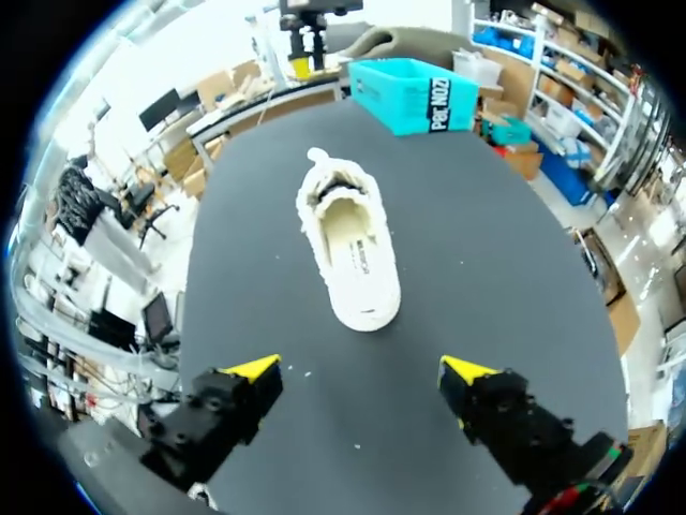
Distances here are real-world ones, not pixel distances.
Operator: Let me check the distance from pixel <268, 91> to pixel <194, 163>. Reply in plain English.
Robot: It comes to 116 cm.
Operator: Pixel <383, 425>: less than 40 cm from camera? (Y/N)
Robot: Y
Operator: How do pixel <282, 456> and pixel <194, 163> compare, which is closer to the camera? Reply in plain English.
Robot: Pixel <282, 456> is the nearer one.
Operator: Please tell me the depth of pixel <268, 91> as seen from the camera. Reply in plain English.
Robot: Roughly 94 cm.
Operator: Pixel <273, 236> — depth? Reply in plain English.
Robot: It's 33 cm away.
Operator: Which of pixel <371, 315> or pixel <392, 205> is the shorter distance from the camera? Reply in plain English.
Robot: Closer: pixel <371, 315>
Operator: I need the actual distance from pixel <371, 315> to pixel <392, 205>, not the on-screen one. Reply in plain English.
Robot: ~19 cm
